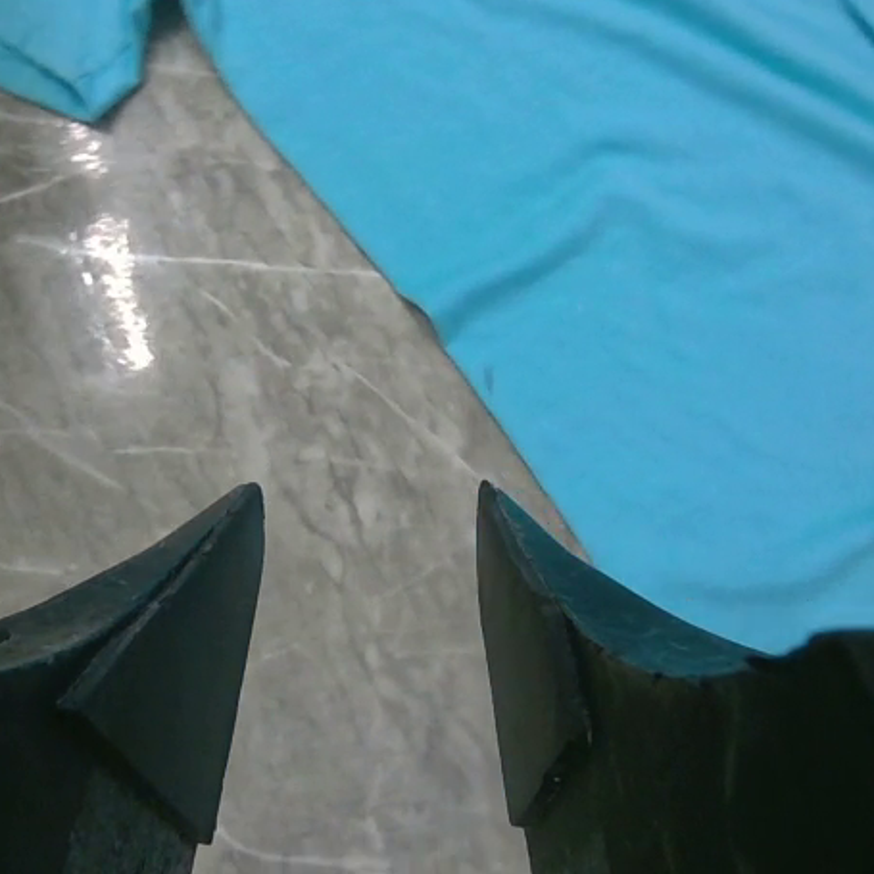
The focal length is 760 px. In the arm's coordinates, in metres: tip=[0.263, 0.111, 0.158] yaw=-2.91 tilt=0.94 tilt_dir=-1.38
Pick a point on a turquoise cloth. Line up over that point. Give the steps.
Turquoise cloth: at (675, 194)
Going straight down, the gripper lands at: (367, 486)
Gap right in the picture ≈ 0.124 m
Gap up in the picture ≈ 0.117 m
Picture right, in the arm's axes = (cos(yaw), sin(yaw)) = (cos(-2.91), sin(-2.91)) = (-0.973, -0.230)
Picture up, in the arm's axes = (-sin(yaw), cos(yaw)) = (0.230, -0.973)
Move = gap right × picture right + gap up × picture up = 0.124 × (-0.973, -0.230) + 0.117 × (0.230, -0.973) = (-0.094, -0.142) m
Goal = tip + move = (0.263, 0.111) + (-0.094, -0.142) = (0.169, -0.031) m
Distance to move = √((-0.094)² + (-0.142)²) = 0.170 m
Lined up before moving (within 0.02 m)? 0.170 ≥ 0.02, so no
